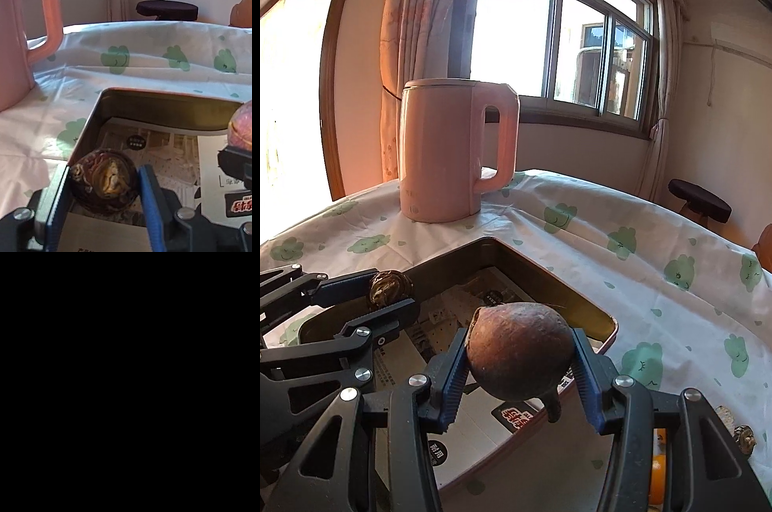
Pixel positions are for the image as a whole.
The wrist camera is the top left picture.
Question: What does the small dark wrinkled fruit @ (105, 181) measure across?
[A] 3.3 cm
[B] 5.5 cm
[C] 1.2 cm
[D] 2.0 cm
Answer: A

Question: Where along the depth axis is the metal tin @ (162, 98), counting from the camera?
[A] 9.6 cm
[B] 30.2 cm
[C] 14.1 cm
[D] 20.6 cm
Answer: D

